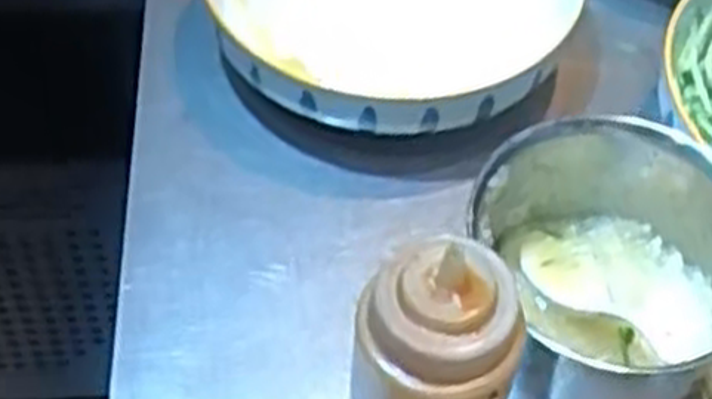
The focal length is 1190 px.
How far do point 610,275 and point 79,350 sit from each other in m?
0.676

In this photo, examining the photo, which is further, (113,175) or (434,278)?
(113,175)

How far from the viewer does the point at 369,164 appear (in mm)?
686

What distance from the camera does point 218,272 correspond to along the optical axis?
646 millimetres

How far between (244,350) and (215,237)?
7.9 centimetres

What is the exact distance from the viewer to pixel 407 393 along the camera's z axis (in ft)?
1.551

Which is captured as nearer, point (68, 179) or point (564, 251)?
point (564, 251)

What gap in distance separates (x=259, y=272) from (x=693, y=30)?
30.6 cm

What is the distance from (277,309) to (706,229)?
0.228 m

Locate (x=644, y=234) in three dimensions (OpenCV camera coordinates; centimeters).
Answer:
(15.6, 1.9, 64.4)

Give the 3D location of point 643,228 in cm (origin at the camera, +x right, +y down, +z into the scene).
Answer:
(15.6, 1.6, 64.4)

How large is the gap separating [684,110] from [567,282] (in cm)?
13.2

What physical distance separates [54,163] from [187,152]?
0.897 ft

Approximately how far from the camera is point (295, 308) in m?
0.634

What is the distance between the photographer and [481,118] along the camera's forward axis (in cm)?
67.1

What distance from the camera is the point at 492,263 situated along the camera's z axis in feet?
1.519

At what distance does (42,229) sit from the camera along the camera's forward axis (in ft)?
3.298

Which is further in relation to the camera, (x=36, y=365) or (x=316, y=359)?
(x=36, y=365)

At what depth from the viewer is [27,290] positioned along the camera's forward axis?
107.4cm

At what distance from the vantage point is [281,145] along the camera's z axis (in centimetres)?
69.9

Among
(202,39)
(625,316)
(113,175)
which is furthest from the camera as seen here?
(113,175)

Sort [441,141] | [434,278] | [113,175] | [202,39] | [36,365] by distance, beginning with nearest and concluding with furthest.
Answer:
[434,278] → [441,141] → [202,39] → [113,175] → [36,365]

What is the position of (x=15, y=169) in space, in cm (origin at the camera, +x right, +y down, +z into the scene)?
(-26.9, -2.4, 94.8)
